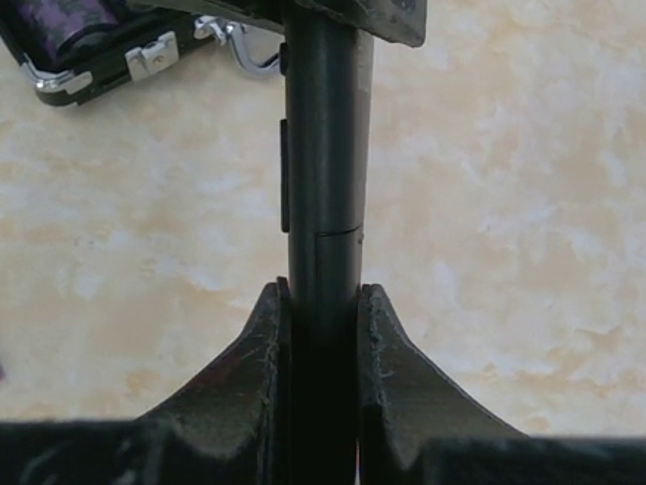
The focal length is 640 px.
Prompt: Can you tell how far point [481, 296] is from the camera, in m? Roughly is fine.
Response: It's about 0.35 m away.

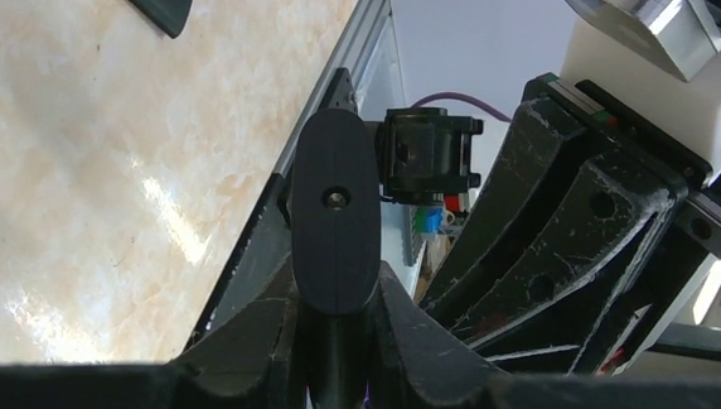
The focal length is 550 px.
Prompt: Can you tell how far point [638, 318] is from the camera, in m? Roughly is fine.
Response: It's about 0.18 m away.

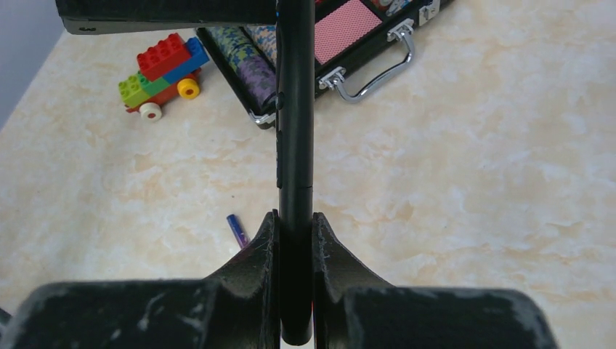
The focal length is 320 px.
Prompt: Can you tell how far point [131, 63] is from the camera, in m? Roughly is fine.
Response: It's about 0.51 m away.

